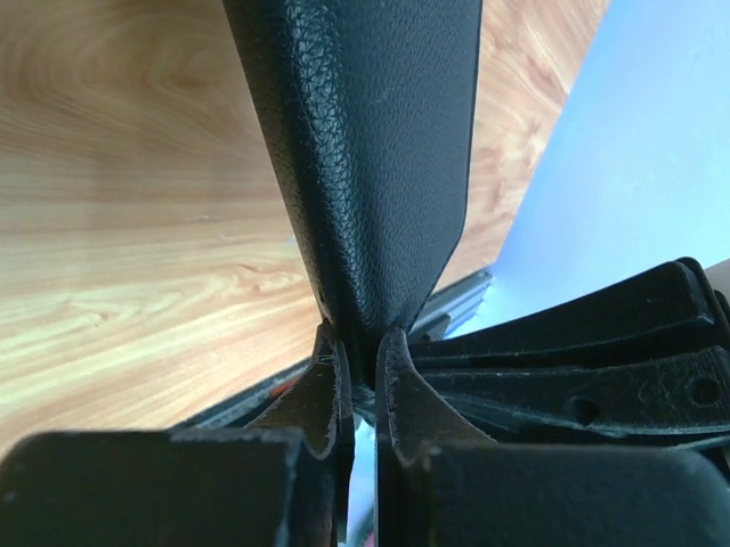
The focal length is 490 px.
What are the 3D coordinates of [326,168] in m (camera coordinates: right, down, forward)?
(-0.008, -0.022, 0.104)

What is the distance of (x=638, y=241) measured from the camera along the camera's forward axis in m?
0.704

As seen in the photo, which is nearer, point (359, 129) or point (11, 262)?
point (359, 129)

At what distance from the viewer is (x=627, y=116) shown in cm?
67.9

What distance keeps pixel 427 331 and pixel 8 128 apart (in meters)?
0.495

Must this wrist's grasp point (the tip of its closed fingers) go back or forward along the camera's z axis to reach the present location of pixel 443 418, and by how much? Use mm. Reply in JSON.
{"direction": "back", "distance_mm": 69}

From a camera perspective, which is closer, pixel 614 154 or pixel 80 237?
pixel 80 237

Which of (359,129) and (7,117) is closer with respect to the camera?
(359,129)

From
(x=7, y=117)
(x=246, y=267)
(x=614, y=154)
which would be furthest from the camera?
(x=614, y=154)

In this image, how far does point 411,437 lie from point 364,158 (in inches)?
2.51

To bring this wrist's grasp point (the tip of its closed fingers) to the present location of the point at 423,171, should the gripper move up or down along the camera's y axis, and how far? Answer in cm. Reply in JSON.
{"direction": "up", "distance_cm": 4.8}

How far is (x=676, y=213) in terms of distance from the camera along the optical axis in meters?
0.673

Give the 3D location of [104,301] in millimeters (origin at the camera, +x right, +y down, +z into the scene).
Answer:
(-98, 11, 185)

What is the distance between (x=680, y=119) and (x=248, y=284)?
2.163ft

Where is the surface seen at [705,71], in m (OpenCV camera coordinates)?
(0.441, -0.263, 0.630)

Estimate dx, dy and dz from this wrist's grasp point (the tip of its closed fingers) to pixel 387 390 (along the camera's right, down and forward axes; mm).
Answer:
(4, 3, -56)

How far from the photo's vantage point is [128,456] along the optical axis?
3.3 cm

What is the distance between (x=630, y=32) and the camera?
0.660 m

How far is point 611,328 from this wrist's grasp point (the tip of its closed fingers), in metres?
0.080

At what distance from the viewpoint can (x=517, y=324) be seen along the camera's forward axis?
0.168 meters

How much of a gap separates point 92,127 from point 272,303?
150 mm

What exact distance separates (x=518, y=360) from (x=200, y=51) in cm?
15.2

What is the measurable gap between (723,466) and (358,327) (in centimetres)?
11.4

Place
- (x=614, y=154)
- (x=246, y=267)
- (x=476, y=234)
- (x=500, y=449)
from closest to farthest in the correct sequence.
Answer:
(x=500, y=449)
(x=246, y=267)
(x=476, y=234)
(x=614, y=154)

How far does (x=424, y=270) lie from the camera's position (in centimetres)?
16.1

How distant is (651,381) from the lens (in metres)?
0.144

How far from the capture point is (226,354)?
26.9 centimetres
